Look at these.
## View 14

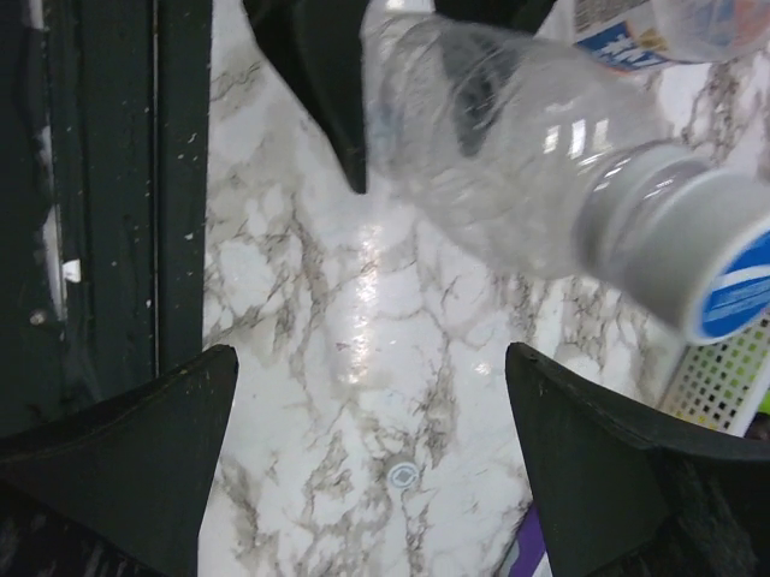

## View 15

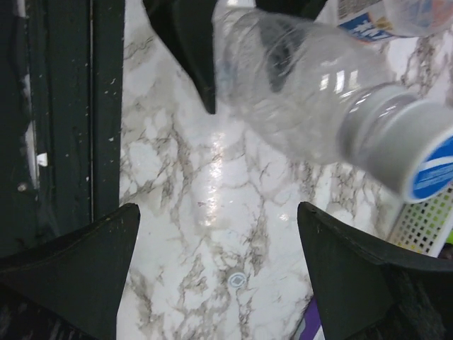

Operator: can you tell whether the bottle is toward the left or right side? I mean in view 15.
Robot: right
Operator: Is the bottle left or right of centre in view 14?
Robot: right
